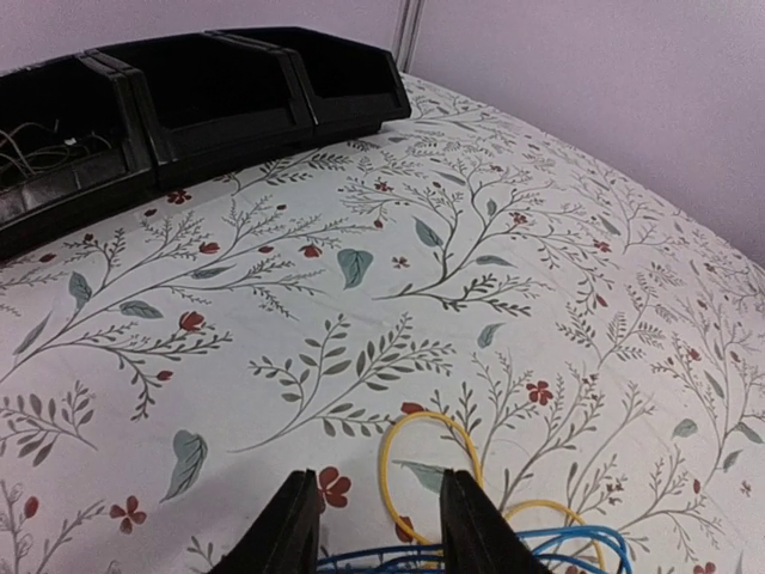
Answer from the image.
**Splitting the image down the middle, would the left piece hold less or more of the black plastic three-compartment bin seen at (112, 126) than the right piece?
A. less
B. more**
B

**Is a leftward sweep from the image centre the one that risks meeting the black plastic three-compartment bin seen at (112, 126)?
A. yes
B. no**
A

